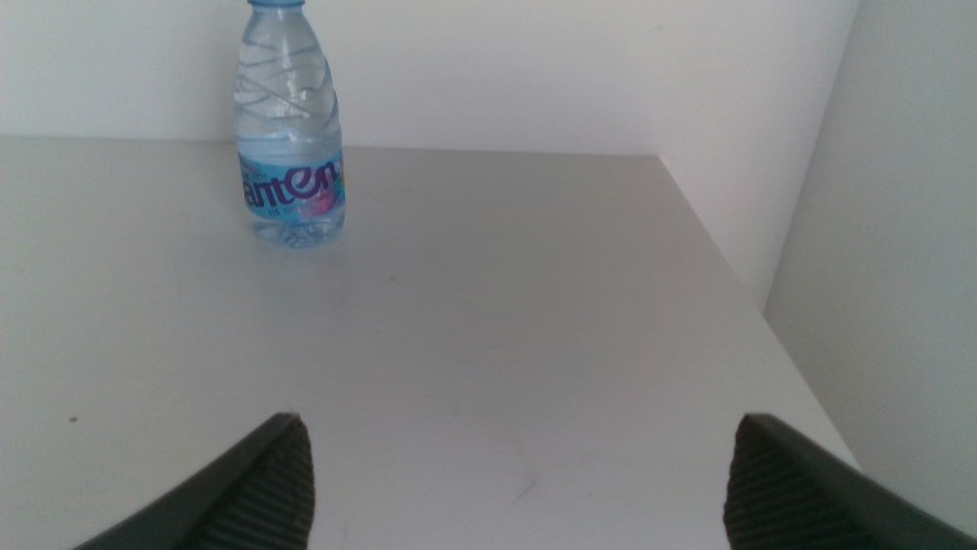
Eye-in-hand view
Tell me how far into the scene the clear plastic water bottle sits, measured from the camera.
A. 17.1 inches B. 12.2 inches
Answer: A.
